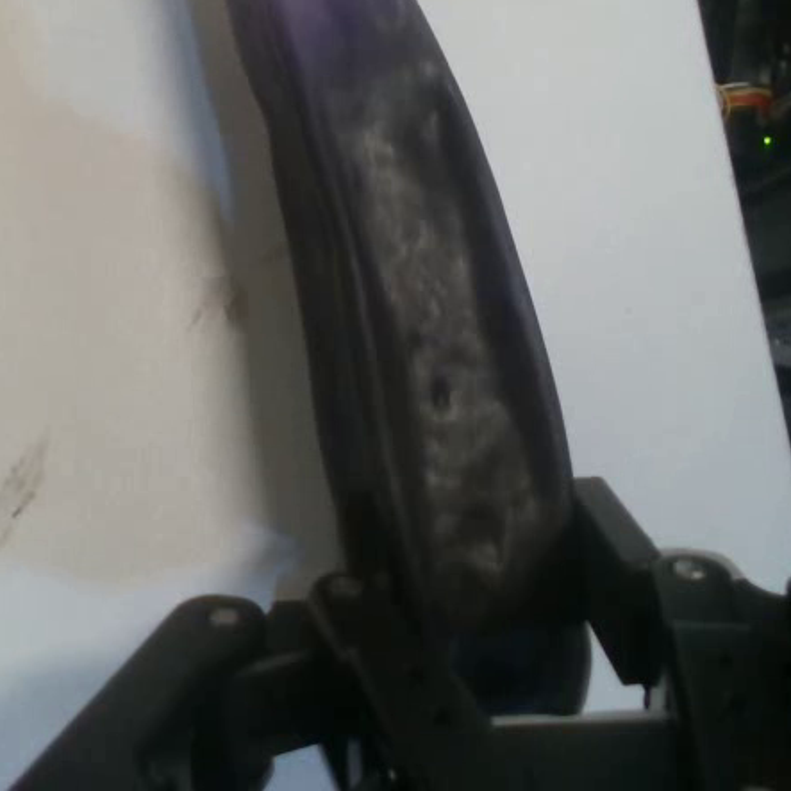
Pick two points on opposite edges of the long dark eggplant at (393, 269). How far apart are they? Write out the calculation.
Real size: about 3.6 cm
Edges: (298, 291), (512, 243)
Size in pixels = sqrt((512 - 298)^2 + (291 - 243)^2) = 219 px
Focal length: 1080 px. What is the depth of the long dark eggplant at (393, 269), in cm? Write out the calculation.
Distance = focal length * real size / size in pixels = 1080 * 3.6 / 219 = 17.8 cm
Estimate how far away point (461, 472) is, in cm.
16.3
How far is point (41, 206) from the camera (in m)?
0.21
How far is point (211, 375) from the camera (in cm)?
21.9
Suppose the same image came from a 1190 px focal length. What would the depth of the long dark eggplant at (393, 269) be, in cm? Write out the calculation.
Distance = focal length * real size / size in pixels = 1190 * 3.6 / 219 = 19.6 cm
